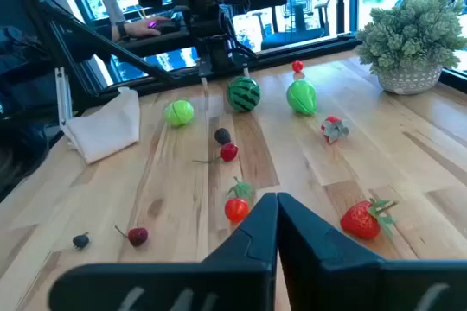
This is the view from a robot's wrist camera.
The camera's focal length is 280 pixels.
(1) To slide the strawberry at (361, 221) toward the centre of the photo, which side of it should you push on, right or left?
Solution: Right
(2) If I tell someone standing where the camera is to look right of the red tomato at (236, 207) to find the strawberry at (361, 221), is that correct advice?
Solution: Yes
